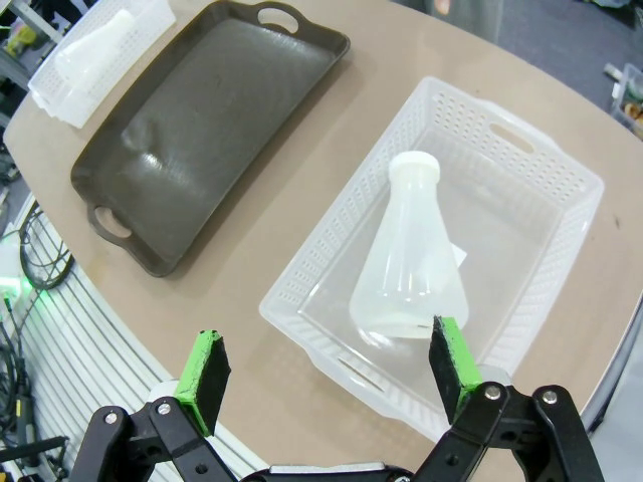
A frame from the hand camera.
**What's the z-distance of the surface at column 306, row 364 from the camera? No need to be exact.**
0.37m

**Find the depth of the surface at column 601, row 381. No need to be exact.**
0.30m

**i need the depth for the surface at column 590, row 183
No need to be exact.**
0.28m

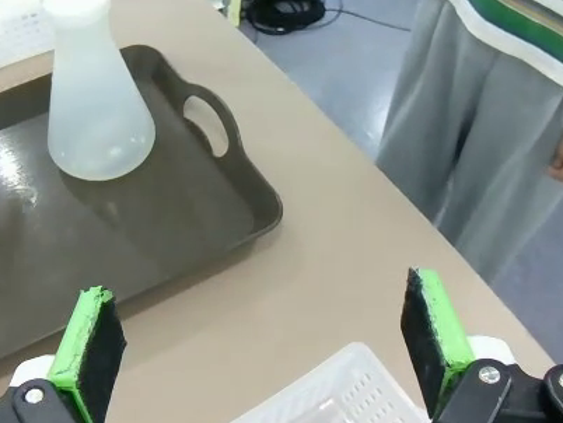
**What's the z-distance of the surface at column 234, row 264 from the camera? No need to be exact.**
0.42m

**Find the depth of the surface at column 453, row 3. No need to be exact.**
0.63m

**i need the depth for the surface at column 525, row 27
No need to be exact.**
0.54m

